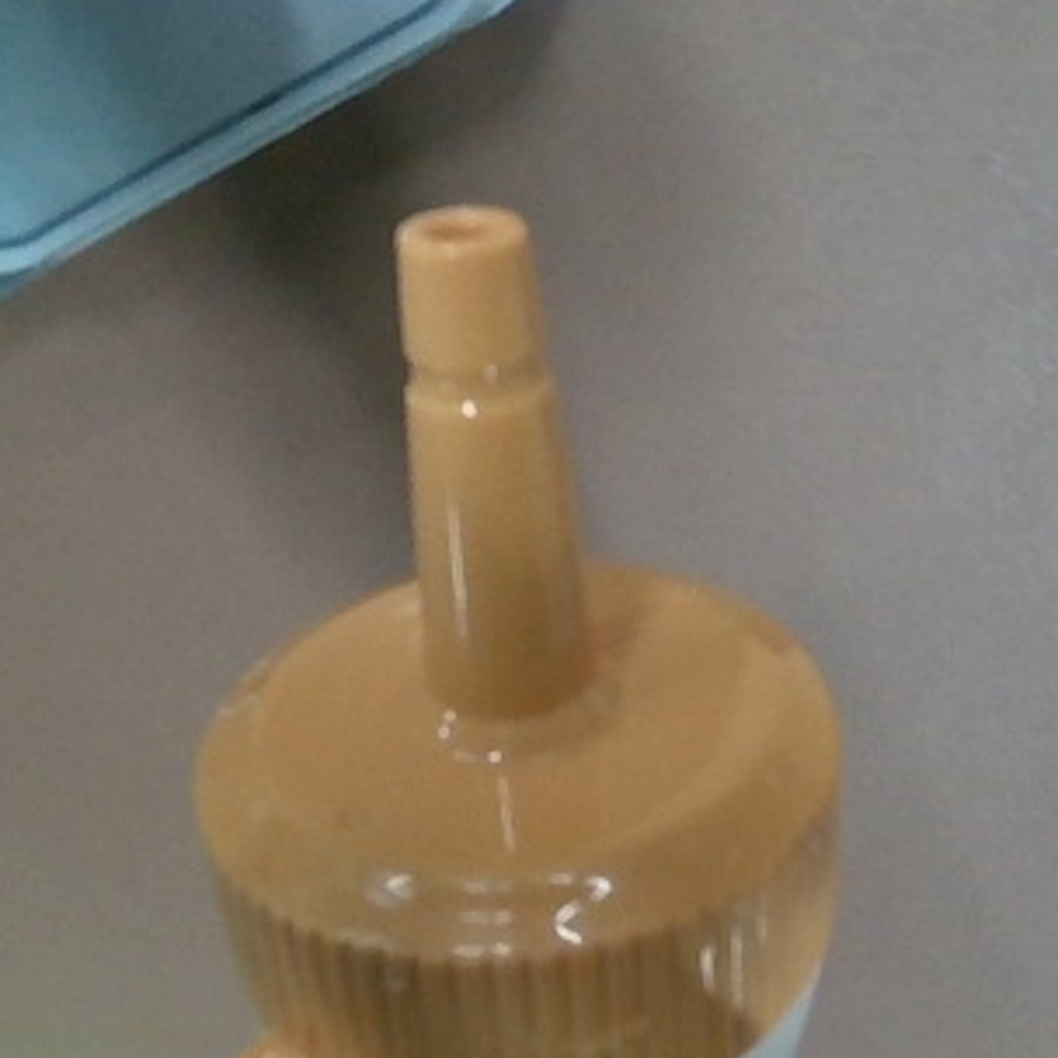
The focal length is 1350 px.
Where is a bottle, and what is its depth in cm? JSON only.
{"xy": [520, 809], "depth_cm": 9.7}
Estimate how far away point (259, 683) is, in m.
0.112
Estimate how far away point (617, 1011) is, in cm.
9.4
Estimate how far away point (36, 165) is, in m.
0.283
